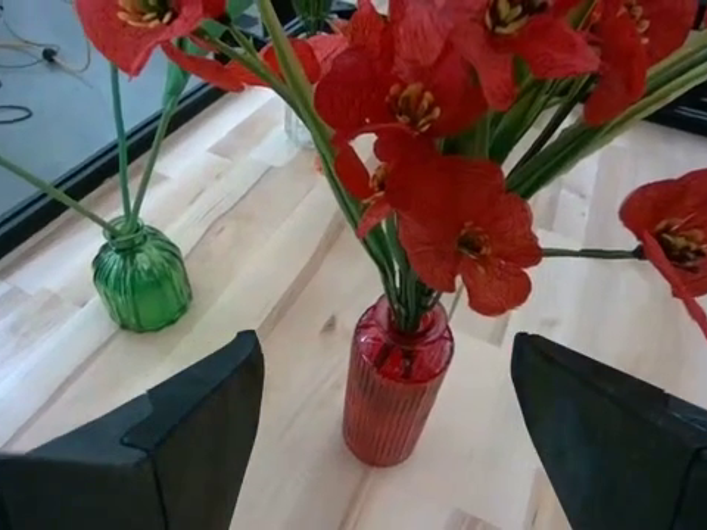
In a left-right mirrored copy of the photo, which side of the green vase at (142,281) is the red vase at (399,361) on, left or right?
Left.
From the camera's view, does putting your hand on the left side of the green vase at (142,281) and pushing move the green vase at (142,281) toward the bloom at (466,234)?
Yes.
Making a collage where they overlap and the real depth order is kept, which of the green vase at (142,281) or the red vase at (399,361) goes in front?
The red vase.
Suppose someone pokes the bloom so it slides left in the picture; does it go toward the centre or away from the centre of the frame?
Toward the centre.
